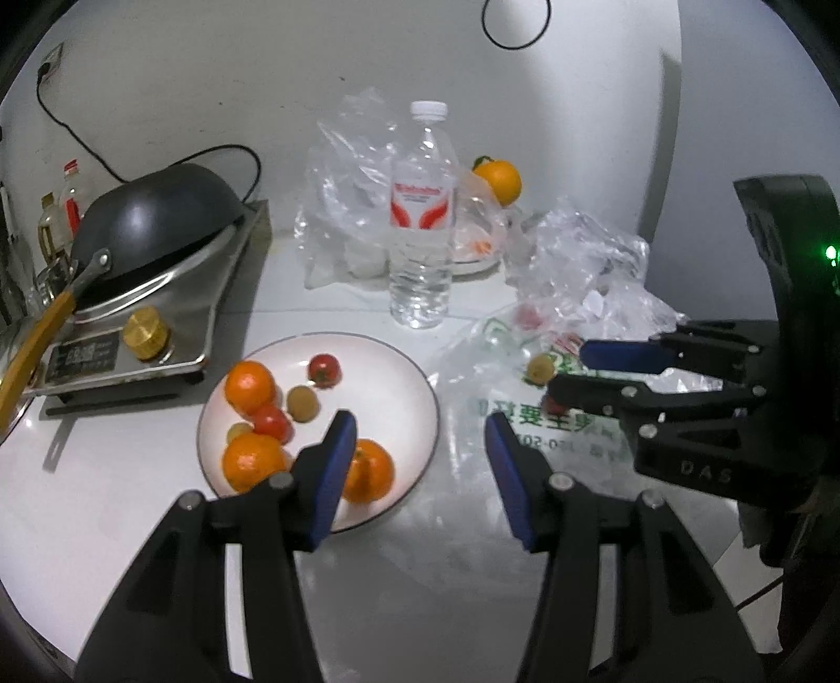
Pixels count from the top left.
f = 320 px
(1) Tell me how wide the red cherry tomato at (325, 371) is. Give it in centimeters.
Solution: 2.7 centimeters or so.
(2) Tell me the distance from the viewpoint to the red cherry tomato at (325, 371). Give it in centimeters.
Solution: About 25.1 centimeters.
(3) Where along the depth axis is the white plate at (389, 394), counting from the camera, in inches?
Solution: I'd estimate 10.2 inches.
